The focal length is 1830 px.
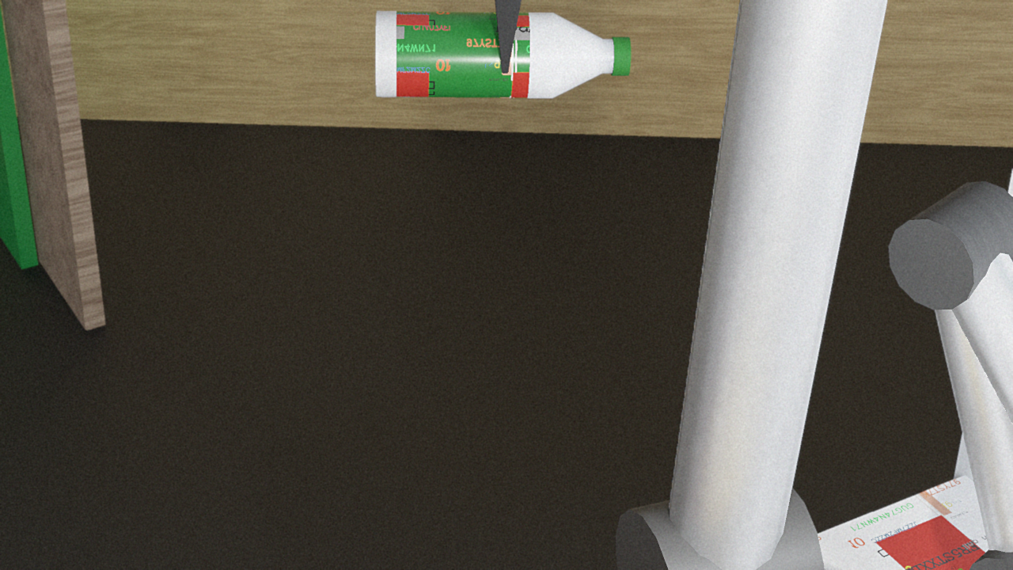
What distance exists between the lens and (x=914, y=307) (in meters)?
3.481

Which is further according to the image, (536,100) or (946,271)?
(536,100)

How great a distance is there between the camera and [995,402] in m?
1.137

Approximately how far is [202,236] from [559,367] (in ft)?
2.716

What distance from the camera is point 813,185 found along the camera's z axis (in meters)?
0.953

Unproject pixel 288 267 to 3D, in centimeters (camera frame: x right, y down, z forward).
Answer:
(-42.5, -3.5, 356.5)

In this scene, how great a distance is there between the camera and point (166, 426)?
3.132 m

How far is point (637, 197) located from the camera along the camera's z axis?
381.4 cm

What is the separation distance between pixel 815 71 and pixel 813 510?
214.5cm

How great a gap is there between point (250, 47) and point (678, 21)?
92.4 centimetres

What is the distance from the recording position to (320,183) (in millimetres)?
3843

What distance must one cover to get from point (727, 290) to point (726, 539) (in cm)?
18.4

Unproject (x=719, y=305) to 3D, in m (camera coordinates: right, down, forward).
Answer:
(0.119, 0.011, 1.017)

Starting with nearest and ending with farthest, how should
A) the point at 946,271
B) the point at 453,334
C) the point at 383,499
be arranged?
the point at 946,271, the point at 383,499, the point at 453,334

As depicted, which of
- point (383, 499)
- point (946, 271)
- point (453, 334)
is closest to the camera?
point (946, 271)

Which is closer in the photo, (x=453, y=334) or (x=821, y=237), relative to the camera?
(x=821, y=237)

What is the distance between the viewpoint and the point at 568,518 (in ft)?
9.665

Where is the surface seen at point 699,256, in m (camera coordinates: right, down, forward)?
(0.384, -0.057, 3.624)

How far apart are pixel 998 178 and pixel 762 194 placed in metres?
3.093

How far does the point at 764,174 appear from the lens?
952 millimetres

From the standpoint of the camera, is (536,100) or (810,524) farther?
(536,100)

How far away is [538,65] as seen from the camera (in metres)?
1.373
